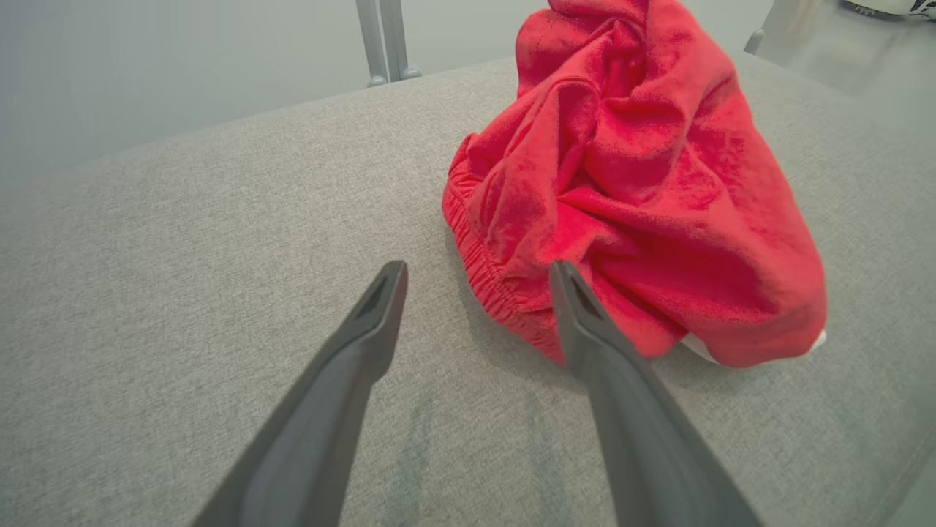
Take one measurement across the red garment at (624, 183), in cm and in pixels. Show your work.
True size ≈ 14.7 cm
Endpoints: (447, 183), (787, 183)
Size in the image = 787 - 447 = 340 px
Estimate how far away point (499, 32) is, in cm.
71.7
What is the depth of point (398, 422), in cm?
15.1
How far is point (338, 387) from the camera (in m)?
0.065
